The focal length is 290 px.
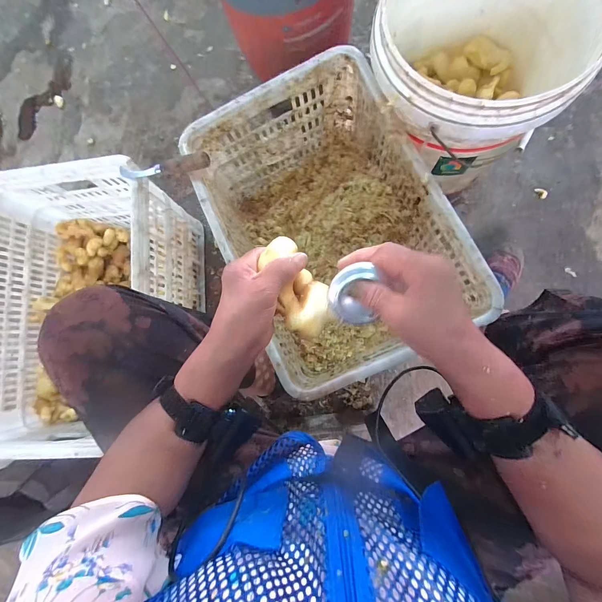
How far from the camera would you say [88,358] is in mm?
291

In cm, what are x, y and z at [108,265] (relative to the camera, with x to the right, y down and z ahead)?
(-51.4, -9.5, 78.0)

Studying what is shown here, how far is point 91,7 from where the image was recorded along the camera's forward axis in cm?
87.7

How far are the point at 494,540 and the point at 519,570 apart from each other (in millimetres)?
44

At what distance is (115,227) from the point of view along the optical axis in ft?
2.568

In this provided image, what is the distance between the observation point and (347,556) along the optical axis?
0.211 m

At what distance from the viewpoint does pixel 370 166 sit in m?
0.624

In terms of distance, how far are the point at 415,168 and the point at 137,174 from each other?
0.488 m

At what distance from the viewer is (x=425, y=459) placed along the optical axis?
36.9 centimetres

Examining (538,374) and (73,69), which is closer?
(538,374)

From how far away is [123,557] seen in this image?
24.4 cm

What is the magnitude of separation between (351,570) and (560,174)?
0.933 meters

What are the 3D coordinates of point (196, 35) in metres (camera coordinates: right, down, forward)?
(-0.307, -0.784, 0.860)

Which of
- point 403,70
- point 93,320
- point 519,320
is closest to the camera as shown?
point 93,320

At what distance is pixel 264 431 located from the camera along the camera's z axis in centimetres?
41.4

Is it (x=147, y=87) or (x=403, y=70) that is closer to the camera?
(x=403, y=70)

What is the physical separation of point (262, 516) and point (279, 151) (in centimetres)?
66.3

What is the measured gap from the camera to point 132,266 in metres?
0.505

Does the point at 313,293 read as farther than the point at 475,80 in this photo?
No

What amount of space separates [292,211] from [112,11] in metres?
0.858

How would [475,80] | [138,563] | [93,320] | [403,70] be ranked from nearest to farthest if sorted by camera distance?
[138,563], [93,320], [403,70], [475,80]

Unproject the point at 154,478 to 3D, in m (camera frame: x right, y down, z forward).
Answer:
(-0.143, 0.172, 0.284)

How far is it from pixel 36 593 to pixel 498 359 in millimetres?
383
